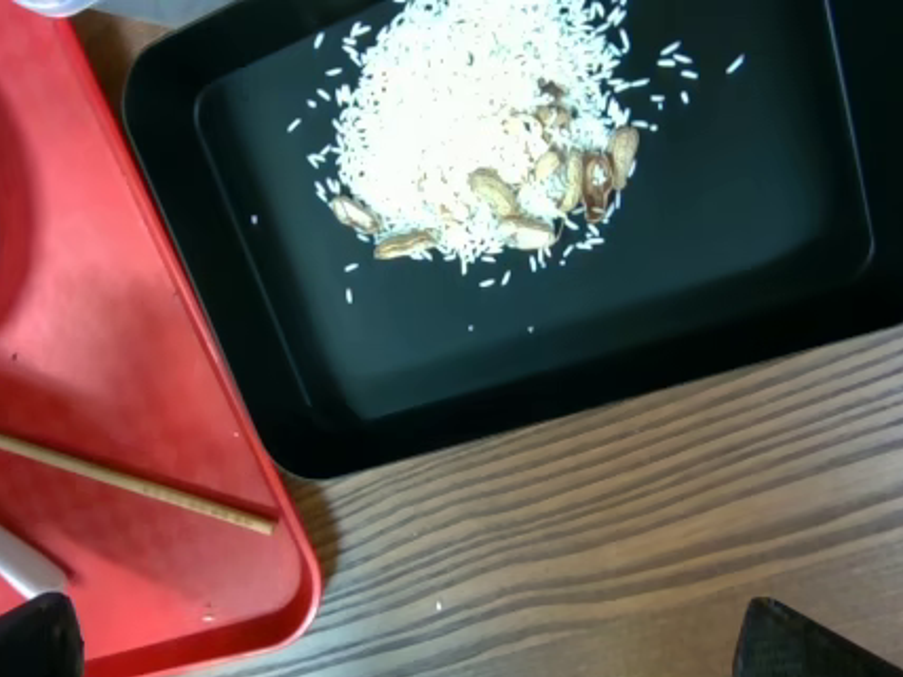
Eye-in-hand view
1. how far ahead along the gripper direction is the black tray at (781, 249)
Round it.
20 cm
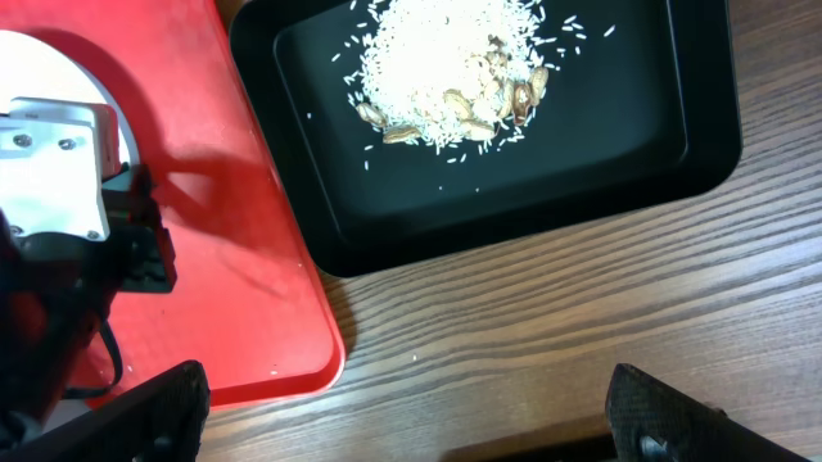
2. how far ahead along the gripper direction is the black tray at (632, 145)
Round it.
20 cm
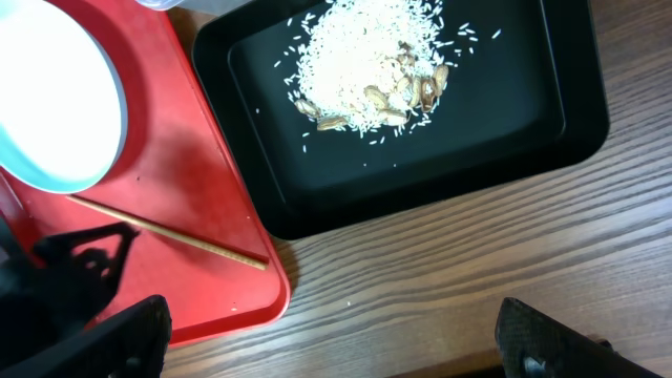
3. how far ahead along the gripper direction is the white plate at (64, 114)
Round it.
27 cm
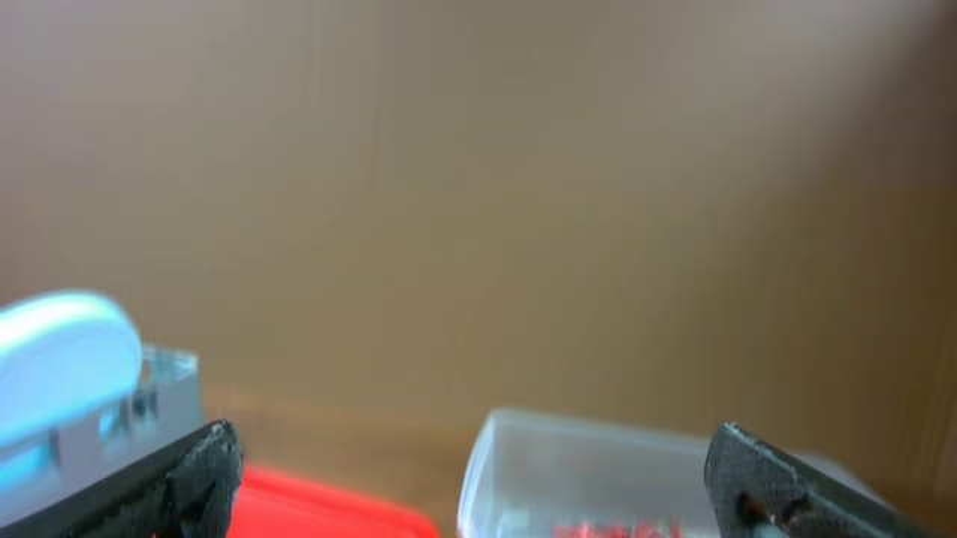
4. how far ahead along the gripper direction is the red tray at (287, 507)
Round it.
25 cm
